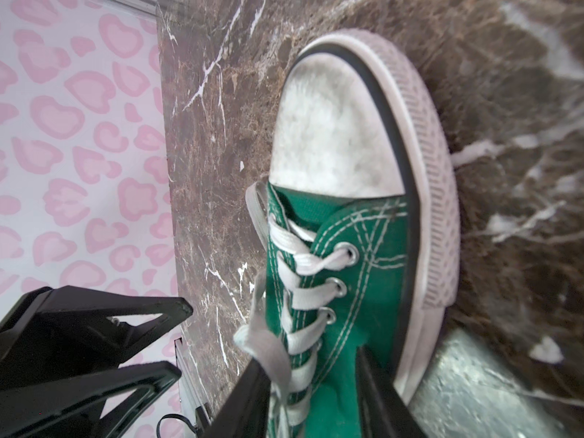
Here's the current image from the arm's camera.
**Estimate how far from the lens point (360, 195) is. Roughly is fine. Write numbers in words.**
Eighty-one millimetres.

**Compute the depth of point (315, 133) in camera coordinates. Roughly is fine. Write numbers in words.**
Ninety millimetres.

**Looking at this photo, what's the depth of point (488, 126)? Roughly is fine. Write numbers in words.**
Seventy-eight millimetres.

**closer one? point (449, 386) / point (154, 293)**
Point (449, 386).

